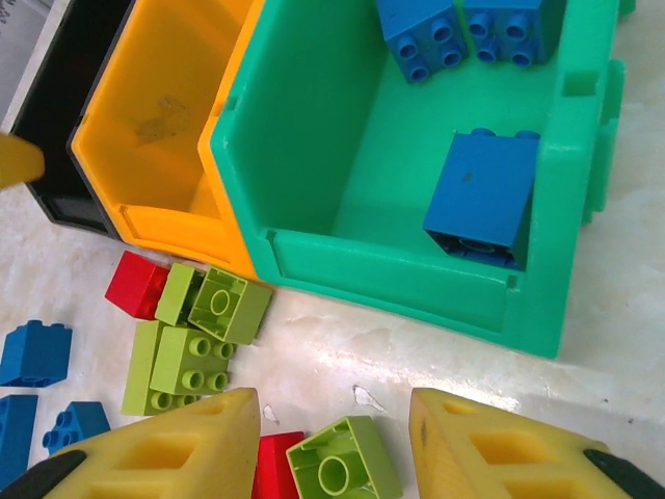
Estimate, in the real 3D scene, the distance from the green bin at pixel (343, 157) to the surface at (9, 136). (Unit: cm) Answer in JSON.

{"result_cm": 17.7}

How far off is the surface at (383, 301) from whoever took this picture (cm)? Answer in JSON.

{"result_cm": 14.5}

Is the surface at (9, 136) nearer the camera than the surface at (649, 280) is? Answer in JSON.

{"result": false}

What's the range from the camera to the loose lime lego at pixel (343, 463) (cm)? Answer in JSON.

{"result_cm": 14.7}

